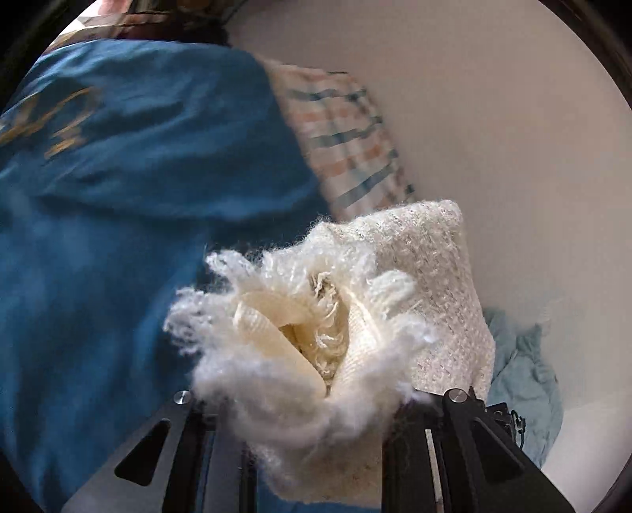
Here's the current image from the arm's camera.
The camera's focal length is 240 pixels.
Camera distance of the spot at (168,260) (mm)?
217 millimetres or so.

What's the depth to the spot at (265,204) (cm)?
I'd say 32.8 centimetres.

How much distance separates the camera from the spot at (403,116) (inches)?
Depth: 28.9 inches.

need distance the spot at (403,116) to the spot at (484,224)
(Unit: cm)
It's about 49.9 centimetres.

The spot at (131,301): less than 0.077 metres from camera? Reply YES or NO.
NO

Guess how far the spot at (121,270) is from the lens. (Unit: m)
I'd estimate 0.176 metres.

